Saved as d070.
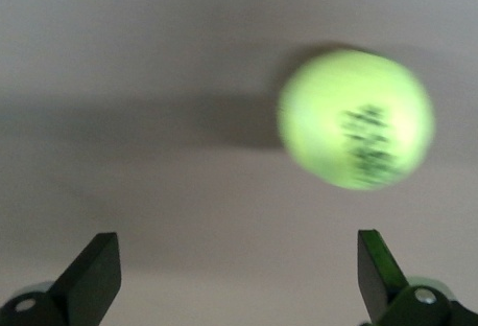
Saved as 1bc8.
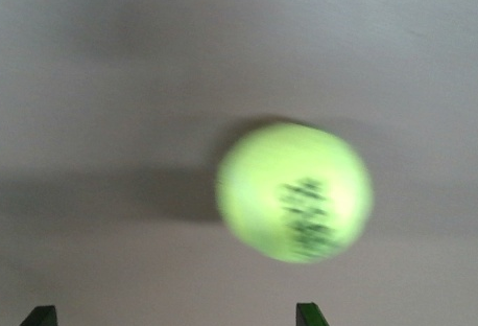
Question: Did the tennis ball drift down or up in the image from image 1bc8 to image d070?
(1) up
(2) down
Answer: 1

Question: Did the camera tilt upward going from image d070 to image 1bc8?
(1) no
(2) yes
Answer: 2

